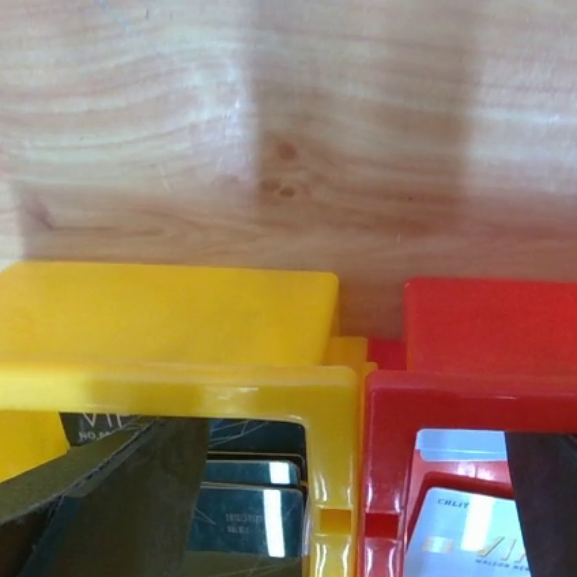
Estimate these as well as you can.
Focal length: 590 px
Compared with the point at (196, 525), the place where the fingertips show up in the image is higher.
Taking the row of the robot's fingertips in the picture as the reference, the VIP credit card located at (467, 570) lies below it.
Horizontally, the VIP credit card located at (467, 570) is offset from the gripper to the right.
